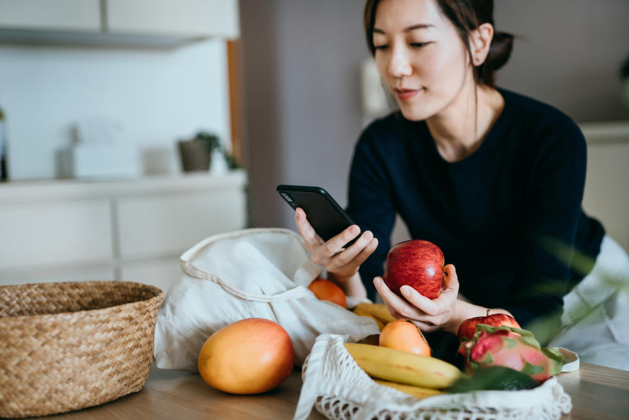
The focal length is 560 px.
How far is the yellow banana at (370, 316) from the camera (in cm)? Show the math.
Endpoints: (354, 307), (383, 327)
Real span ≈ 5.3 cm
Span in pixels = √((383 - 354)² + (327 - 307)²) = 35 px
Distance = focal length × real span / span in pixels = 560 × 5.3 / 35 = 84.8 cm
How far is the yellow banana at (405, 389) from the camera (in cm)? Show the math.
Endpoints: (374, 381), (443, 393)
Real span ≈ 7.2 cm
Span in pixels = √((443 - 374)² + (393 - 381)²) = 70 px
Distance = focal length × real span / span in pixels = 560 × 7.2 / 70 = 57.6 cm
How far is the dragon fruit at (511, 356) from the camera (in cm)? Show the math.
Endpoints: (460, 345), (562, 363)
Real span ≈ 10.9 cm
Span in pixels = √((562 - 460)² + (363 - 345)²) = 104 px
Distance = focal length × real span / span in pixels = 560 × 10.9 / 104 = 58.7 cm
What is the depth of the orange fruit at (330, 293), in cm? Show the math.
Endpoints: (308, 286), (346, 299)
Real span ≈ 6.2 cm
Span in pixels = √((346 - 308)² + (299 - 286)²) = 40 px
Distance = focal length × real span / span in pixels = 560 × 6.2 / 40 = 86.8 cm
